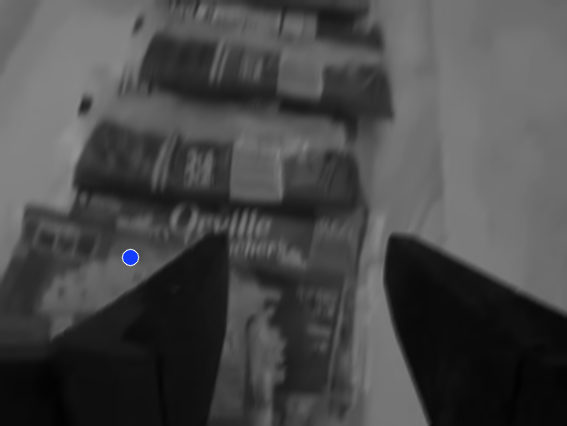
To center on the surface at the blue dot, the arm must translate left.
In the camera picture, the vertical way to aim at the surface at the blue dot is down.
